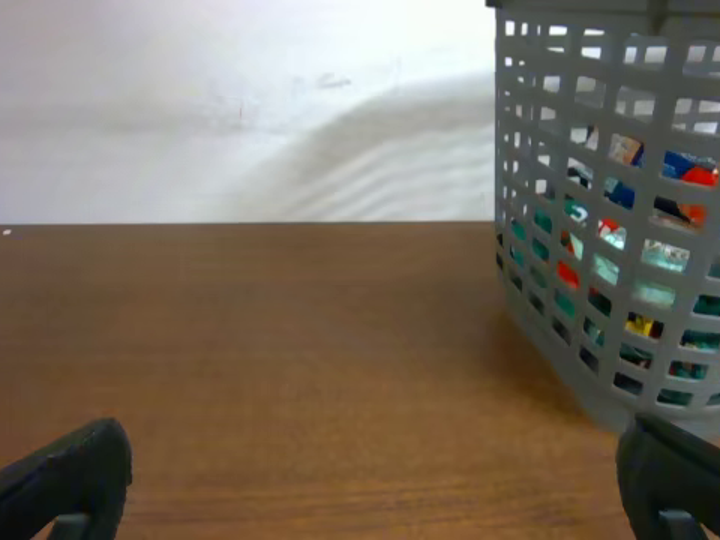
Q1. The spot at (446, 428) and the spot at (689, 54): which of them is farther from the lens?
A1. The spot at (446, 428) sits farther back.

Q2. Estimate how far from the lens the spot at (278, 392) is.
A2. It's about 14.3 inches away.

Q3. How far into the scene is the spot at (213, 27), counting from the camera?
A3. The spot at (213, 27) sits about 20.8 inches away.

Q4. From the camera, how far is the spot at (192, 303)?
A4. Somewhere near 18.6 inches.

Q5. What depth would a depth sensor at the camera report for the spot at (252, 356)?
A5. Looks like 15.8 inches.

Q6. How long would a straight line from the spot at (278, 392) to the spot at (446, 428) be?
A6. roughly 4.9 inches

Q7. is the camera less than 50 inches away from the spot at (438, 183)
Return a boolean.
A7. True

